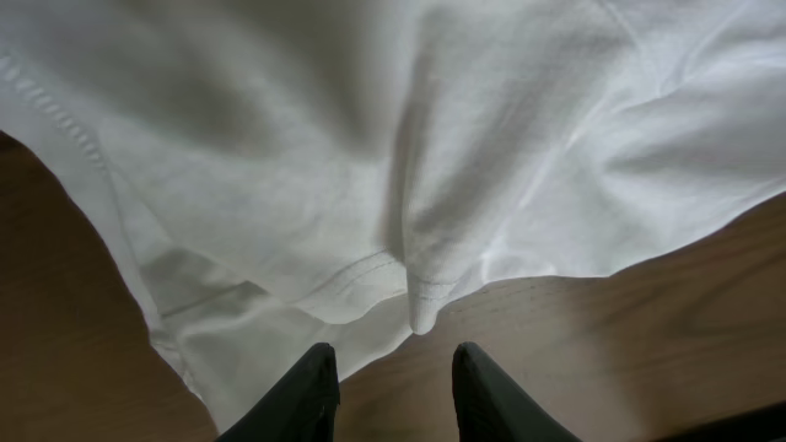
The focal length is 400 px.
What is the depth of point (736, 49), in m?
0.15
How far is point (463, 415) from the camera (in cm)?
8.6
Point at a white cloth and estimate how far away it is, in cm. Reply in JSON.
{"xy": [323, 157], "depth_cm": 15.0}
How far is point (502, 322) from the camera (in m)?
0.21
